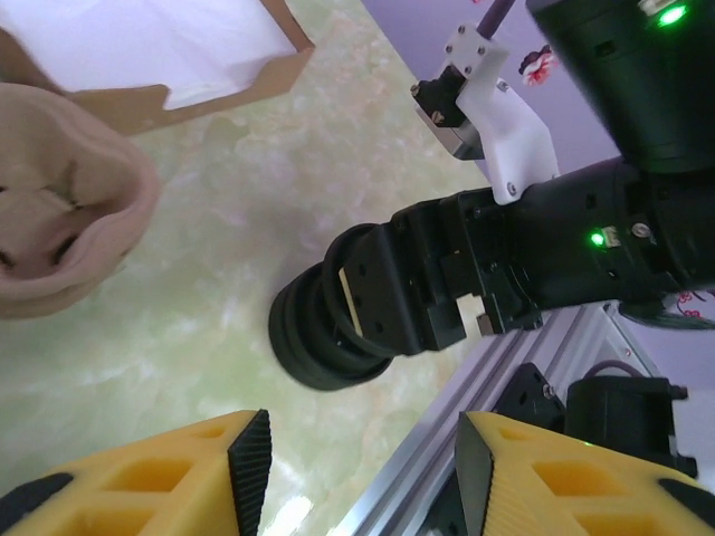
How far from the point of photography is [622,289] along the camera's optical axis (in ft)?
0.530

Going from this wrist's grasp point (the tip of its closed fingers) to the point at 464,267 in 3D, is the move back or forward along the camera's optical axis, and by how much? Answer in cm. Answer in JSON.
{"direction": "forward", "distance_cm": 8.4}

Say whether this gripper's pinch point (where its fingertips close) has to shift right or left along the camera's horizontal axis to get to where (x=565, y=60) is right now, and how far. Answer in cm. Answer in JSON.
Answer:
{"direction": "right", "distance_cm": 5.4}

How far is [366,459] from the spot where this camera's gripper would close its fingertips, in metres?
0.249

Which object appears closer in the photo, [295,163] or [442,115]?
[442,115]

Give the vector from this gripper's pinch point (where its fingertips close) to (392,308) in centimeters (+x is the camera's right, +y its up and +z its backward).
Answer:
(1.5, 1.1, -10.3)

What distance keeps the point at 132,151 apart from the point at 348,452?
0.783 ft

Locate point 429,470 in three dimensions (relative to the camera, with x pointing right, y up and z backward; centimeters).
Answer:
(5.7, -16.1, -34.6)

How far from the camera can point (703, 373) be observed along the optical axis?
56.2 cm

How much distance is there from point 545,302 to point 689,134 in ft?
0.293

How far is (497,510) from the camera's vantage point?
0.069 m

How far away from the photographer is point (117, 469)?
6.5 cm

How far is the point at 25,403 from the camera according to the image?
225 mm

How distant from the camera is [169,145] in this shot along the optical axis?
0.323 metres

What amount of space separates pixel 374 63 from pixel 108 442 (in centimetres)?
45.2

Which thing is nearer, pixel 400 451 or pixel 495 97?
pixel 495 97

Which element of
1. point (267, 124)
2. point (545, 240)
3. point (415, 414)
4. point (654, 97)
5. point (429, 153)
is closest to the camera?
point (654, 97)

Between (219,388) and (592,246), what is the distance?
229 millimetres

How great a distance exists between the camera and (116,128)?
0.288 meters

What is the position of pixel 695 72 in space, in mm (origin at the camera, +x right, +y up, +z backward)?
(78, 45, -101)

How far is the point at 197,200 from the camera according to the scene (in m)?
0.320

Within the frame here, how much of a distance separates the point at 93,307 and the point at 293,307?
118 mm

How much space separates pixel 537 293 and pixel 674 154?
0.260 feet

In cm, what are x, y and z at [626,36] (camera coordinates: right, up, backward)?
(6.2, 5.4, -10.1)

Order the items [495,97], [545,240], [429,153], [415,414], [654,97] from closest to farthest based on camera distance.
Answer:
[654,97]
[545,240]
[495,97]
[415,414]
[429,153]

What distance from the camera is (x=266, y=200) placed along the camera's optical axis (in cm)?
35.3

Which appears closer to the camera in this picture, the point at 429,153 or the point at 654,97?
the point at 654,97
